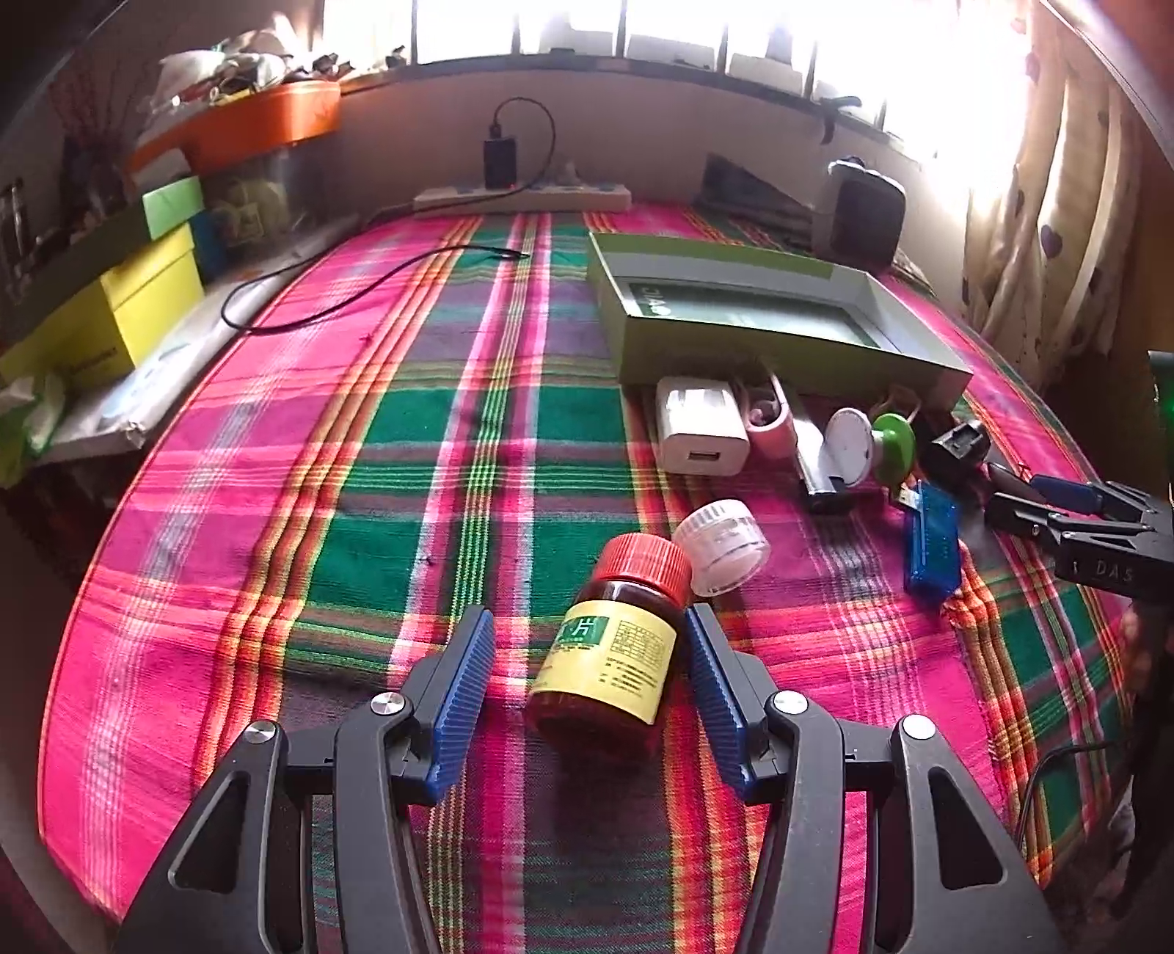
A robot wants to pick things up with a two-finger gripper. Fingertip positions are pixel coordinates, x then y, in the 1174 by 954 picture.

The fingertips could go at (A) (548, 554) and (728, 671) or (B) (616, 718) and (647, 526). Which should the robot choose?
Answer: A

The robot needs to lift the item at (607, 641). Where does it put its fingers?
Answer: [[556, 564], [714, 671]]

